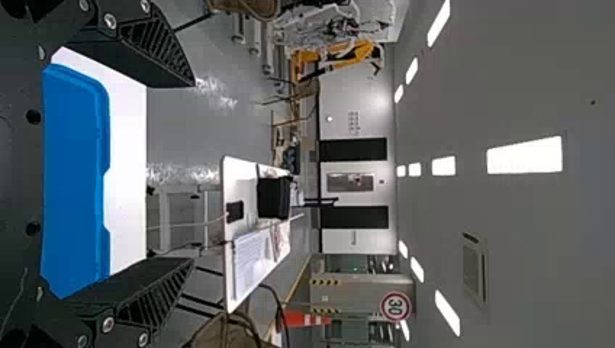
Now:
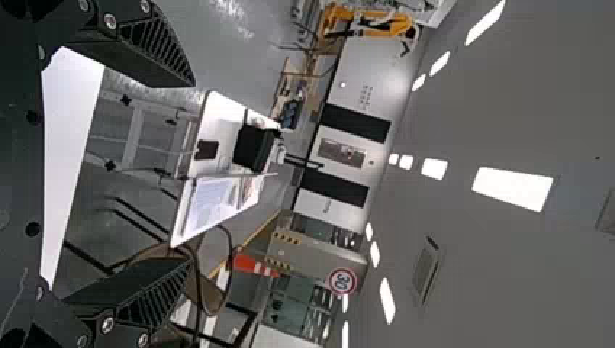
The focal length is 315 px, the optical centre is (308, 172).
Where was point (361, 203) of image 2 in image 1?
[386, 224]
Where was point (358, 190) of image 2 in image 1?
[379, 212]
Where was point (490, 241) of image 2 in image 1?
[526, 216]
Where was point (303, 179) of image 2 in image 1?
[322, 218]
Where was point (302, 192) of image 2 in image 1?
[325, 231]
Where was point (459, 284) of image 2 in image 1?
[513, 270]
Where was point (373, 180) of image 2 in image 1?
[389, 197]
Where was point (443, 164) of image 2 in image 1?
[450, 159]
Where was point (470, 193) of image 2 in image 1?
[487, 177]
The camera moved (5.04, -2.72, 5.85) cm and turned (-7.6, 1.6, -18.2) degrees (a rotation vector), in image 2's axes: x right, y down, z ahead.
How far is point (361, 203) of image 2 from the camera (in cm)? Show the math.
In image 1: (386, 224)
Lens distortion: small
Corrected for the turn = (386, 224) rotated by (7.6, -1.6, 18.2) degrees = (362, 202)
Disparity in x = 362 - 361 = 1 px, too small to triangulate
Depth ≈ 875.0 cm
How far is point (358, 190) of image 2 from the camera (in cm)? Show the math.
In image 1: (379, 212)
Lens distortion: small
Corrected for the turn = (379, 212) rotated by (7.6, -1.6, 18.2) degrees = (360, 189)
Disparity in x = 360 - 358 = 2 px, too small to triangulate
Depth ≈ 872.1 cm
